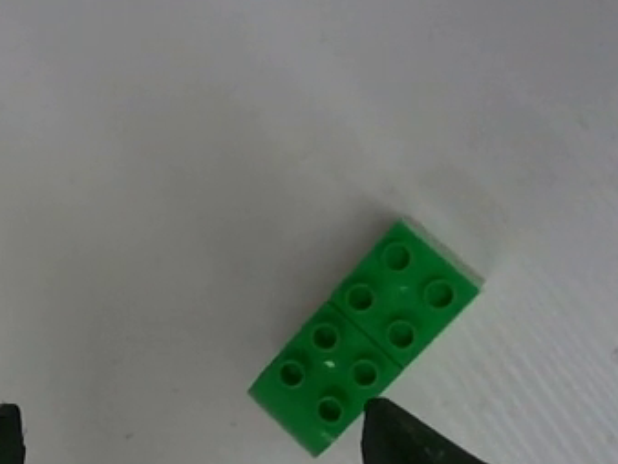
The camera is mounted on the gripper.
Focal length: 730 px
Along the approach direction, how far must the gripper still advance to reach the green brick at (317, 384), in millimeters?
Approx. 48mm.
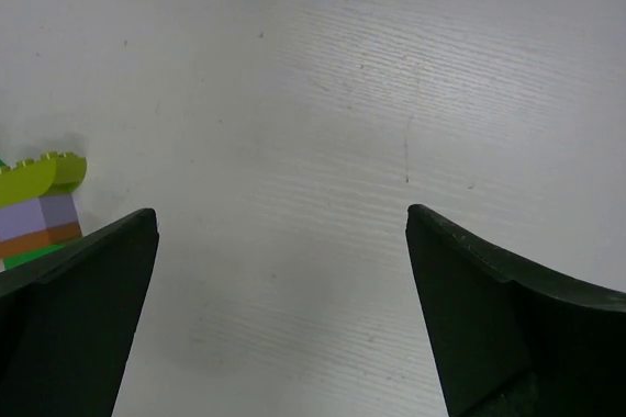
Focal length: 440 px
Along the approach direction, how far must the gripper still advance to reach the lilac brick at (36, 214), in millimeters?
Approx. 55mm.
